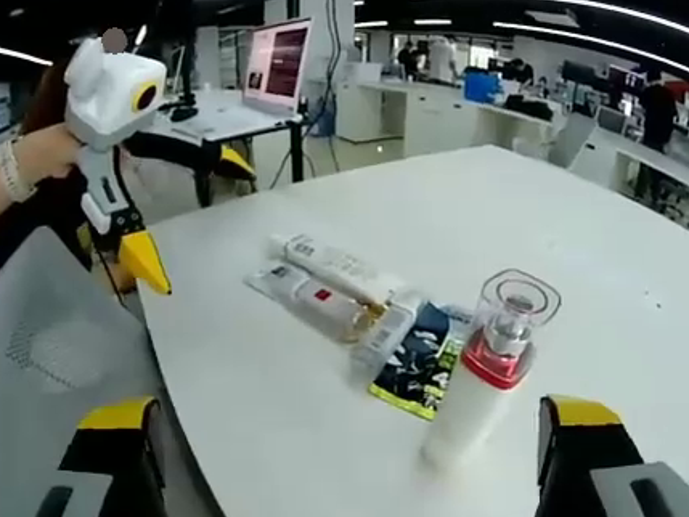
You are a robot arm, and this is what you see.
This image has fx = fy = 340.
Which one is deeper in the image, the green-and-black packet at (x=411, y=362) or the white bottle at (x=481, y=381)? The green-and-black packet.
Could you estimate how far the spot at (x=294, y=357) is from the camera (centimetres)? 33 centimetres.
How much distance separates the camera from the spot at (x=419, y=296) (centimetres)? 40 centimetres.
